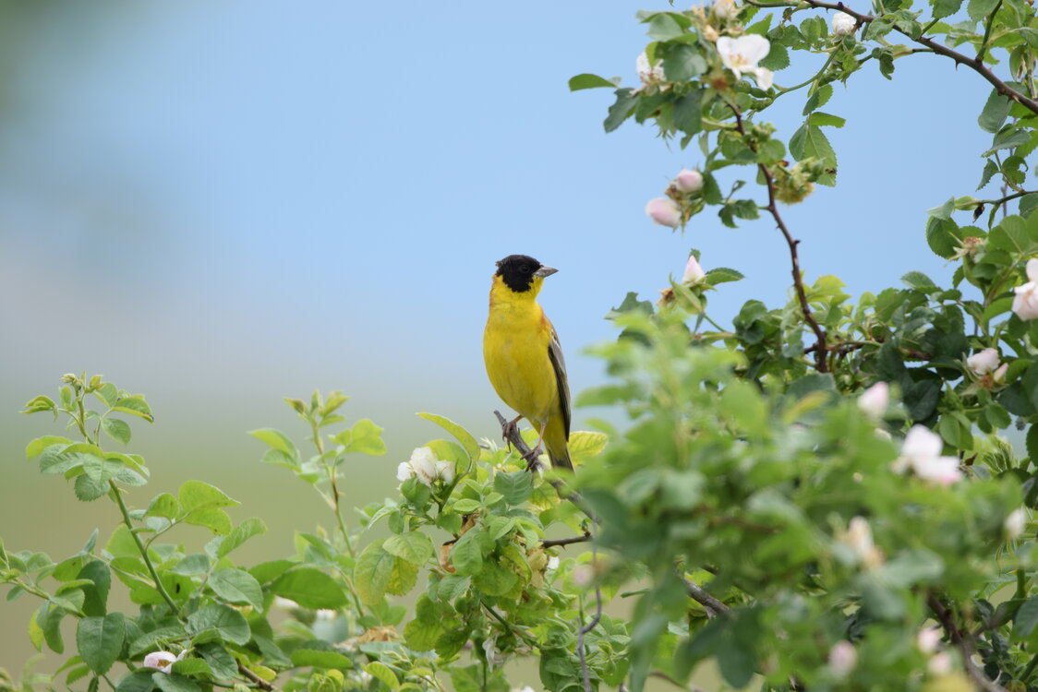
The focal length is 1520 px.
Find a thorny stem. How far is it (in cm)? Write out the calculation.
Location: (793, 258)
Endpoints: (734, 106), (827, 370)
Size in pixels = √((827 - 734)² + (370 - 106)²) = 280 px
Actual size ≈ 17.3 cm
Distance = focal length × actual size / size in pixels = 1520 × 17.3 / 280 = 93.9 cm
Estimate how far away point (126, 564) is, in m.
1.086
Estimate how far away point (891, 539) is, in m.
0.737
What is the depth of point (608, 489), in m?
0.741
